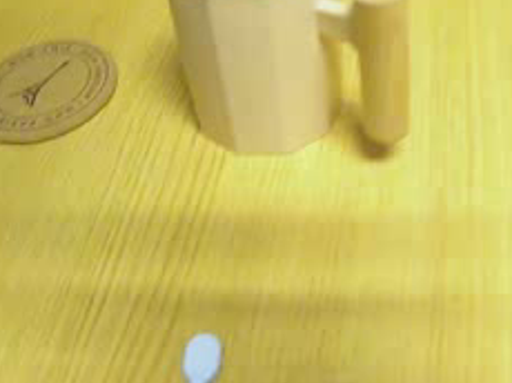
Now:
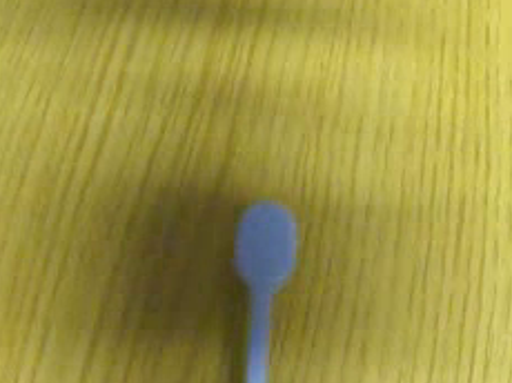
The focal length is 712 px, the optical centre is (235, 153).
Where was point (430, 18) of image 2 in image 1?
[313, 222]
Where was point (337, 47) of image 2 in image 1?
[246, 255]
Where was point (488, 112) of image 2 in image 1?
[347, 281]
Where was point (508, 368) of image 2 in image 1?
out of view
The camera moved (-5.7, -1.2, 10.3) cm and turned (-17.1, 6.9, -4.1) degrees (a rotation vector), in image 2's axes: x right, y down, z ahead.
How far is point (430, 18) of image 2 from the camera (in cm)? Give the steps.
Match in image 1: (313, 222)
Lens distortion: too large to triangulate
Depth by eye ~ 19.2 cm
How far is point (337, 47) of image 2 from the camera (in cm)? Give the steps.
Match in image 1: (246, 255)
Lens distortion: too large to triangulate
Depth by eye ~ 18.8 cm
